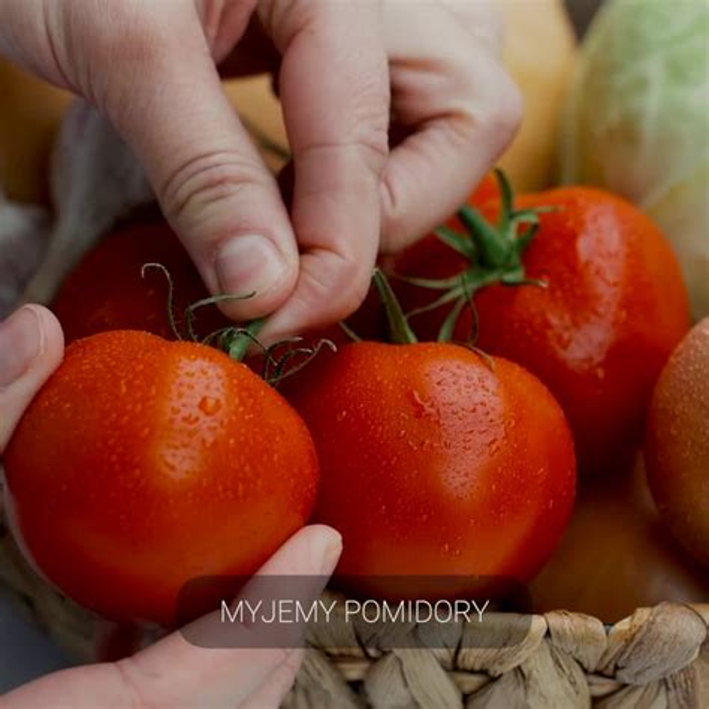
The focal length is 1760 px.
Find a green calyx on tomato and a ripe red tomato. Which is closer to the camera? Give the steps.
Green calyx on tomato: at (241, 335), depth ≈ 33.2 cm
Ripe red tomato: at (578, 313), depth ≈ 38.4 cm
Compare the depths: 33.2 < 38.4
Closer: green calyx on tomato
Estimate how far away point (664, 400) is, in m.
0.37
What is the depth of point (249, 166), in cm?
35.9
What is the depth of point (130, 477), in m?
0.30
